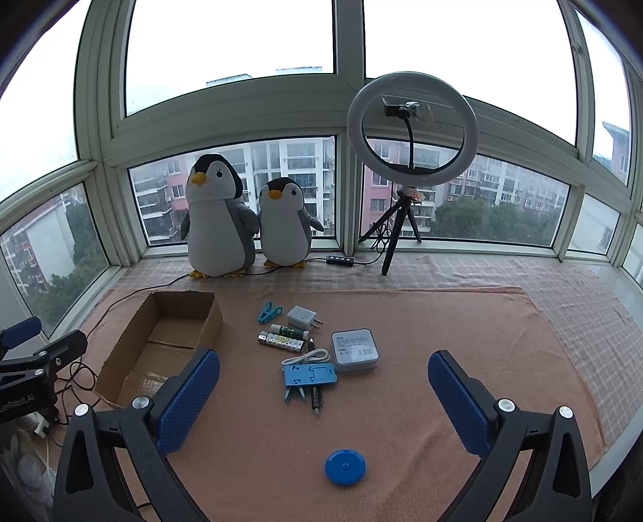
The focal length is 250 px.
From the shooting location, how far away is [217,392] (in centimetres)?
33.5

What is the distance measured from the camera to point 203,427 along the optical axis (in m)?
0.283

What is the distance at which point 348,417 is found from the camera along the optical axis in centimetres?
30.8

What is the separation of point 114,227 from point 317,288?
667mm

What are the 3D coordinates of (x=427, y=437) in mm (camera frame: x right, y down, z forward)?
(145, 219, 270)

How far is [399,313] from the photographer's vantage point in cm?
47.9

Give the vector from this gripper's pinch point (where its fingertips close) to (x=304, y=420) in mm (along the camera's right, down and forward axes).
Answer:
(-27, 161, 175)

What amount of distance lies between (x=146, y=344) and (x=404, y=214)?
63.2cm

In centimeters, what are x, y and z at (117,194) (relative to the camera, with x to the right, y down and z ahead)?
(-62.9, -25.6, 53.1)

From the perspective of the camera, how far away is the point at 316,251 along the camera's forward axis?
684mm

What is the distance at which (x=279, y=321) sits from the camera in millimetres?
466

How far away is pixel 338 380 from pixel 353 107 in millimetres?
468

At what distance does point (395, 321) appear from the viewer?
18.15 inches

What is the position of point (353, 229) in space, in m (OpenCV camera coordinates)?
(0.080, -0.128, 0.629)

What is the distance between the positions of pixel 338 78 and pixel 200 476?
74.4 centimetres

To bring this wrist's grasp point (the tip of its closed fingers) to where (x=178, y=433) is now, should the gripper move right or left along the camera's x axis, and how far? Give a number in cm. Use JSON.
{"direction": "left", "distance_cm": 5.3}

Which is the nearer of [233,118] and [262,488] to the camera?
[262,488]

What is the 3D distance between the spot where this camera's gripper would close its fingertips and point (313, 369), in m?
0.253

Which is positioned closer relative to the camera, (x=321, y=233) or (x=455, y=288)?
(x=455, y=288)

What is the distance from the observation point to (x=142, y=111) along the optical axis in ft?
1.321

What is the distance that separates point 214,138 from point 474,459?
800mm

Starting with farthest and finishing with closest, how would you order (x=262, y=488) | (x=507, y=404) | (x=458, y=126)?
1. (x=458, y=126)
2. (x=262, y=488)
3. (x=507, y=404)

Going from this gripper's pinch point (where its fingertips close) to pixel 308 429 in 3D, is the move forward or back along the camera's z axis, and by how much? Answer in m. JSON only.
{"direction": "forward", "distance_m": 0.164}

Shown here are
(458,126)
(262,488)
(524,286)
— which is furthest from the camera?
(524,286)

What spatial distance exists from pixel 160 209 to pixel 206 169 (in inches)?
12.23

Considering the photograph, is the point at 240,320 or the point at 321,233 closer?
the point at 240,320

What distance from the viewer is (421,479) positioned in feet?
0.722
